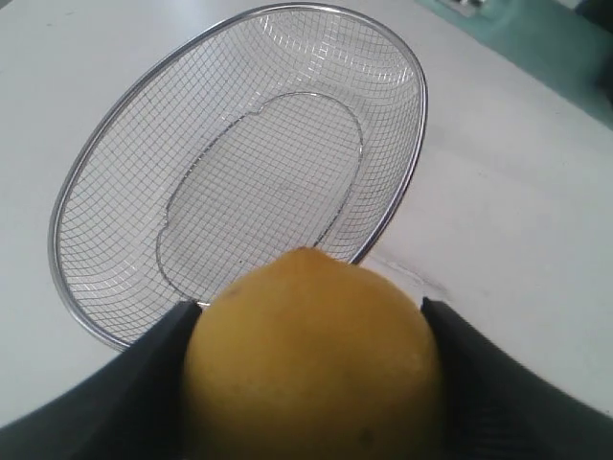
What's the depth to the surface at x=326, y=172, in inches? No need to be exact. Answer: 15
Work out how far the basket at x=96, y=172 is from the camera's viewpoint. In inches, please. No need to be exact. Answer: 13
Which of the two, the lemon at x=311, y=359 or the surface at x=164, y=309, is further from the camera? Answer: surface at x=164, y=309
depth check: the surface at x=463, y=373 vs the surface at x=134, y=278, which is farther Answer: surface at x=134, y=278
